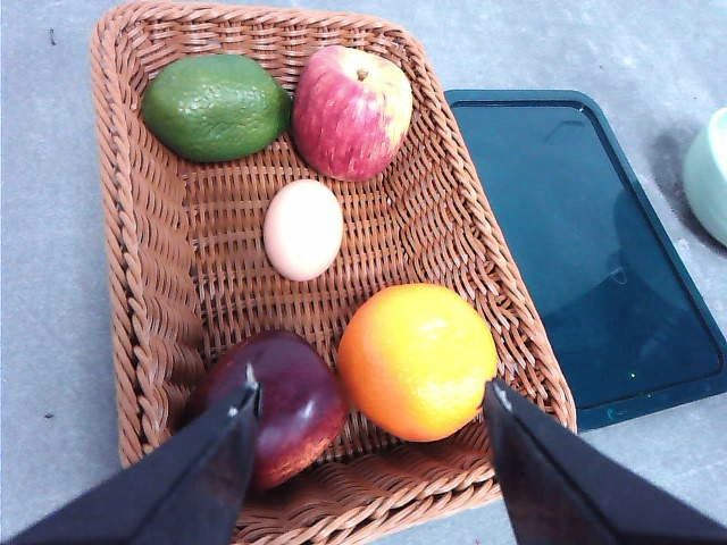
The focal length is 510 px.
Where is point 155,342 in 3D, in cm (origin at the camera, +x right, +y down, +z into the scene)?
(-9.3, 2.9, 21.6)

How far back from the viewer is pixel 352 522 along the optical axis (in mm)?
197

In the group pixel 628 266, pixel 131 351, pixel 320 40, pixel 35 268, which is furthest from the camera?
pixel 628 266

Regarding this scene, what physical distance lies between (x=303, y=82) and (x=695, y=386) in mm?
322

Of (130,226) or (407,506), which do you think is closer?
(407,506)

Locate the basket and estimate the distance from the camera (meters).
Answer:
[148,284], 0.227 meters

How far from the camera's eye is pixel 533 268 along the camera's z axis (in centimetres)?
36.4

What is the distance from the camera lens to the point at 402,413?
23.1 centimetres

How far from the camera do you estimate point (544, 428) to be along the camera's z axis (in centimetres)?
10.0

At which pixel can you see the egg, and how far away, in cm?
[303, 229], 27.1 cm

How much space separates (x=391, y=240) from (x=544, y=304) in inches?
4.55

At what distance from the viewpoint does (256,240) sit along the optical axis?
11.98 inches

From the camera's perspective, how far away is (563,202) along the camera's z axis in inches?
15.79

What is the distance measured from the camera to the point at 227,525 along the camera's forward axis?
0.338ft

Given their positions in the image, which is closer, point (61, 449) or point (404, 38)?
point (61, 449)

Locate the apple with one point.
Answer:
(351, 111)

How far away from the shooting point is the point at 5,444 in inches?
9.28

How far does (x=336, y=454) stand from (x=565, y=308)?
0.189 metres

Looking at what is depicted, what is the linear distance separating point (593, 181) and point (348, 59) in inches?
9.22

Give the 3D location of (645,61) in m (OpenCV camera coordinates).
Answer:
(0.274, -0.215, 0.532)
